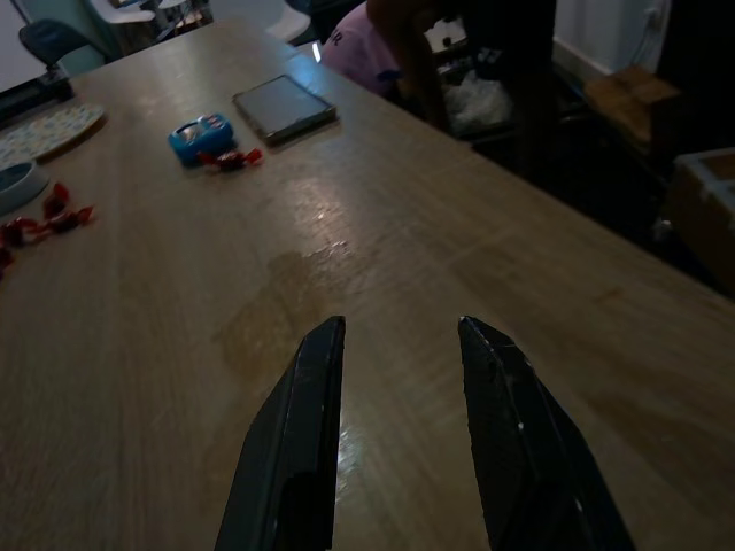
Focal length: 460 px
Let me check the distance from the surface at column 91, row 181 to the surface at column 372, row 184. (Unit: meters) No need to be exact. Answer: 0.33 meters
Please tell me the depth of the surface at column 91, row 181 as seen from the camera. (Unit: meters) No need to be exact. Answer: 0.48 meters
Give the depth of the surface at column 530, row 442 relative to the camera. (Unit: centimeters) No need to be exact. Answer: 7 centimeters
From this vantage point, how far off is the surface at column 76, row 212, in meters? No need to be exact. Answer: 0.42 meters
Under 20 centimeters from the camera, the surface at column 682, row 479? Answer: yes
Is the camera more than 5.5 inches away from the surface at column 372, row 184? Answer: yes
